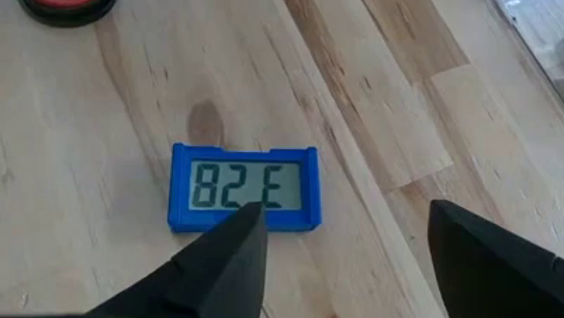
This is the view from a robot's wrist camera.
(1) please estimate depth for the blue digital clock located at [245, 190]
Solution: Seen from the camera, the blue digital clock located at [245, 190] lies at a depth of 19 cm.
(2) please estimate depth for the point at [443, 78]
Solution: Seen from the camera, the point at [443, 78] lies at a depth of 25 cm.
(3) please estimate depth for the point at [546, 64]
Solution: Seen from the camera, the point at [546, 64] lies at a depth of 26 cm.
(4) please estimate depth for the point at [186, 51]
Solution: Seen from the camera, the point at [186, 51] lies at a depth of 23 cm.
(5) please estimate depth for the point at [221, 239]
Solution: Seen from the camera, the point at [221, 239] lies at a depth of 8 cm.
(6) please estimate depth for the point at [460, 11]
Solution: Seen from the camera, the point at [460, 11] lies at a depth of 26 cm.
